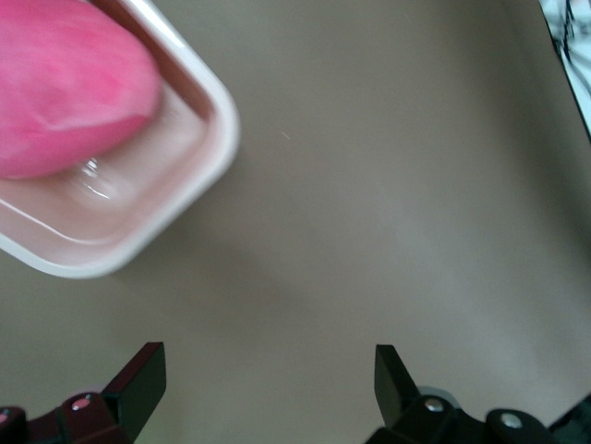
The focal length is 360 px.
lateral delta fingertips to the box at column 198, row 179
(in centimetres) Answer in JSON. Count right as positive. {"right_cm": -8.4}
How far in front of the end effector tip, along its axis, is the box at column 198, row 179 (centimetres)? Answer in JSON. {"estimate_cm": 19.3}
